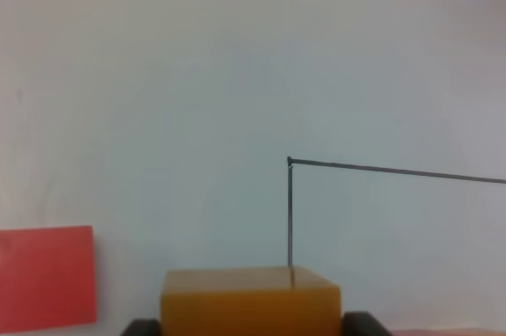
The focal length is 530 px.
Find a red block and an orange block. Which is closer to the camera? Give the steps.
Red block: at (41, 269), depth ≈ 21.1 cm
Orange block: at (253, 334), depth ≈ 12.6 cm
Compare the depths: 12.6 < 21.1
Answer: orange block
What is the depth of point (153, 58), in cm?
28.1
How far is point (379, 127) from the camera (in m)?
0.329
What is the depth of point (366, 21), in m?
0.334
